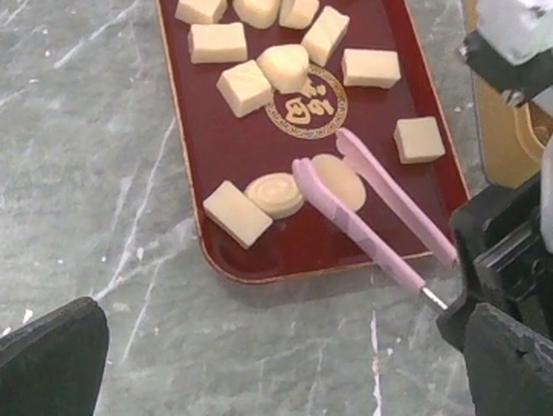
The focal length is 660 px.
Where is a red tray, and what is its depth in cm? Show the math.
Position in the image: (246, 147)
Endpoints: (177, 117), (428, 71)
Span in pixels = √((428 - 177)² + (117 - 71)²) = 255 px
Real span ≈ 16.7 cm
Depth = focal length · real span / span in pixels = 660 · 16.7 / 255 = 43.2 cm
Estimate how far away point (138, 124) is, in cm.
39.9
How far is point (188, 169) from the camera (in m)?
0.376
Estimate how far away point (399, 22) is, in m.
0.453
